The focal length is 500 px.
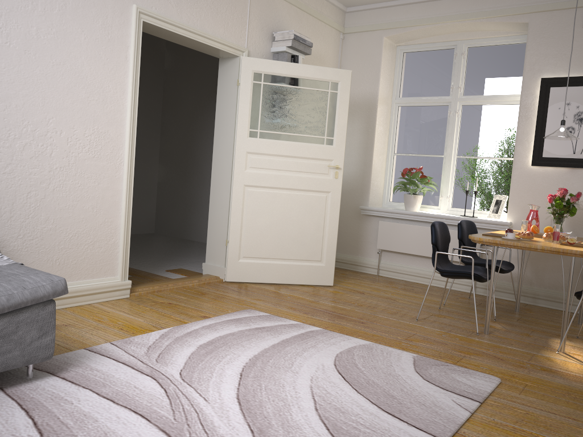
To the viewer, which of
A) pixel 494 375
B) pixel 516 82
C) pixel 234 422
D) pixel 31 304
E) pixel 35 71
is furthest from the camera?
pixel 516 82

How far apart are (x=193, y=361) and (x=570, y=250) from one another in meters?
2.49

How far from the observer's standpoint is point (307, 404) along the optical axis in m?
2.36

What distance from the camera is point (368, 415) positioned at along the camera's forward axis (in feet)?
7.54

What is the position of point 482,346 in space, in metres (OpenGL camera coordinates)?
(1.20, -0.89, -3.54)

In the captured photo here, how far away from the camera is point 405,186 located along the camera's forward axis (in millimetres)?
5844

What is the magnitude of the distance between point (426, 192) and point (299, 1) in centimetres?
262

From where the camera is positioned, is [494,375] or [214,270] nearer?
[494,375]

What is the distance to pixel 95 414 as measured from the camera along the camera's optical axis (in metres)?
2.10

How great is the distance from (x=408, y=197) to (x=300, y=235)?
1467mm

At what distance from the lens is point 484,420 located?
2.36 meters

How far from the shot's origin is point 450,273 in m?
3.98

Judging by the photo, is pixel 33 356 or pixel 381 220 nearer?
pixel 33 356

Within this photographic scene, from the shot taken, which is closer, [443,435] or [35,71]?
[443,435]

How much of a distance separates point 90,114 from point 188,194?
4.28 m

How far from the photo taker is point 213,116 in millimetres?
7556

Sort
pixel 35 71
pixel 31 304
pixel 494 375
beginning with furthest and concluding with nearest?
pixel 35 71 → pixel 494 375 → pixel 31 304

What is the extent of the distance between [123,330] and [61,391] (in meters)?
0.95

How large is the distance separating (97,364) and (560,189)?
3921mm

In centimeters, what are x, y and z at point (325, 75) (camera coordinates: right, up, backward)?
(14, 140, -492)

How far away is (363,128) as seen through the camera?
6.13 metres

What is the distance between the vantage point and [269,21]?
5108 millimetres

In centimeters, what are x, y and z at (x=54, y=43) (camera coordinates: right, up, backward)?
(-172, 117, -337)
